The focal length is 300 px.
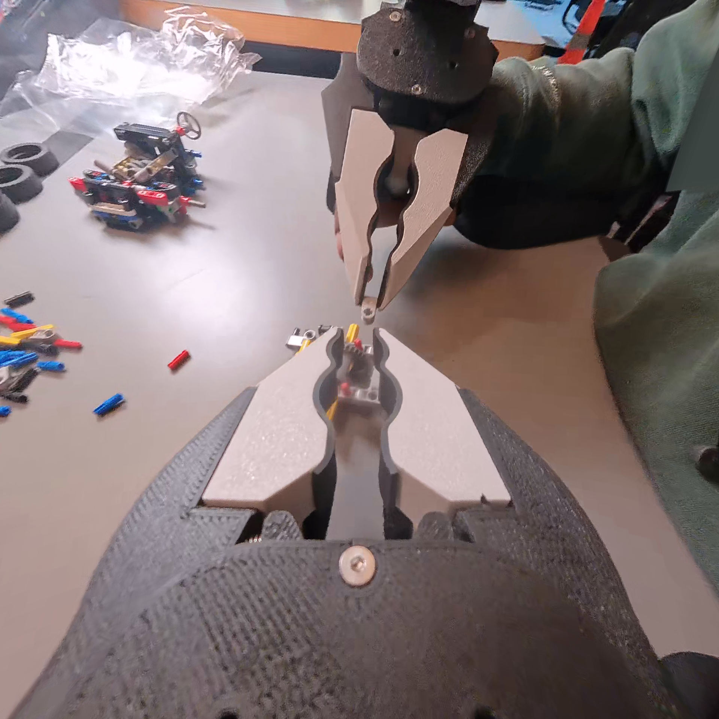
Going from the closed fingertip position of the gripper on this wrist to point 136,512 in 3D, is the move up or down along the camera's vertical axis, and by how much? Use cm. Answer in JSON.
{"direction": "down", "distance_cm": 4.6}

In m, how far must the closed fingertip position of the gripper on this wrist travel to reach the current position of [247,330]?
0.108

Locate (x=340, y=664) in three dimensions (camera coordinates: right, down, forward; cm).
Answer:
(-0.3, 4.1, 4.0)

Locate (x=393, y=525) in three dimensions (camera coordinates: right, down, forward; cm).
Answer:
(1.8, 8.8, 15.9)

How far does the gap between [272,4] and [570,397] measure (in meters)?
0.721

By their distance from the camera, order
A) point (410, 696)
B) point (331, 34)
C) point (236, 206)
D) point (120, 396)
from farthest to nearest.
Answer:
1. point (331, 34)
2. point (236, 206)
3. point (120, 396)
4. point (410, 696)

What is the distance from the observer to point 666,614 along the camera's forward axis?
0.479 feet

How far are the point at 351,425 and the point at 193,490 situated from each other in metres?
0.127

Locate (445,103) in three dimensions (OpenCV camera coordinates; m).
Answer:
(0.045, -0.134, 0.159)

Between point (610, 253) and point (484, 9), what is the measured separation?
24.40 inches

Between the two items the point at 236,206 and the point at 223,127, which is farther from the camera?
the point at 223,127

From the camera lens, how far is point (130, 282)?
239 mm

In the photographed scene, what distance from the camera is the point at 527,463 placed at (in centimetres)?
7.2

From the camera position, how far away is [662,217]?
0.604 metres

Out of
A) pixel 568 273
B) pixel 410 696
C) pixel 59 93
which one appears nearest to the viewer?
pixel 410 696

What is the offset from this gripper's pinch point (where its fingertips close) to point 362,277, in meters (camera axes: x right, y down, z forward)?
(0.002, -0.029, 0.007)

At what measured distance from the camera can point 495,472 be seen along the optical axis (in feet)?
0.230

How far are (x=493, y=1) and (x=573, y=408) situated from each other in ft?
2.892

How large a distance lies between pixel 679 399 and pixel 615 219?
22.2cm

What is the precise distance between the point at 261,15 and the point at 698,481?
0.729 meters

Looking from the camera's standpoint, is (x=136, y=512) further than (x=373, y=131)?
No

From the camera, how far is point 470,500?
64mm

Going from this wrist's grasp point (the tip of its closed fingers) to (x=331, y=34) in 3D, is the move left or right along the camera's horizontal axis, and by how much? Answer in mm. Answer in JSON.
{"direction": "left", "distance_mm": 42}

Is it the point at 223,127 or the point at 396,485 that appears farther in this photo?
the point at 223,127

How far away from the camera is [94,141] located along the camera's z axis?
0.351 metres

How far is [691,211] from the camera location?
0.742ft

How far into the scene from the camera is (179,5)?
451 mm
